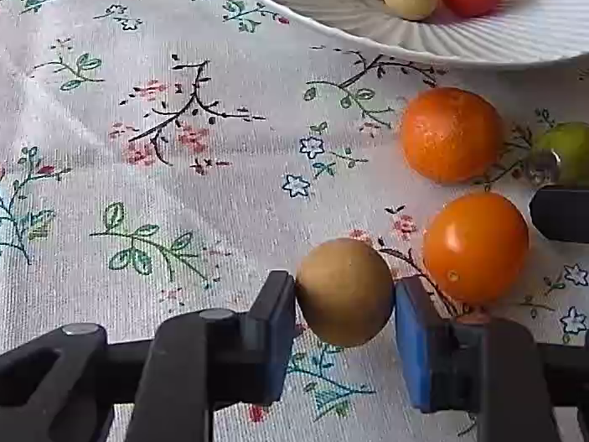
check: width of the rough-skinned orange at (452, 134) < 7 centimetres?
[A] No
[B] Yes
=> B
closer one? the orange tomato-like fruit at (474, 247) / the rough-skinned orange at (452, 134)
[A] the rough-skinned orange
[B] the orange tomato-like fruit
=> B
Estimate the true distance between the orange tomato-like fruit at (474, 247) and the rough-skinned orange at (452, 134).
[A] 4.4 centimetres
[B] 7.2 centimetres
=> A
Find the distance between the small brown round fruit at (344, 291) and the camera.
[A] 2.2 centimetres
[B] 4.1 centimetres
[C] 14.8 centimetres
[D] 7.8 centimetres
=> C
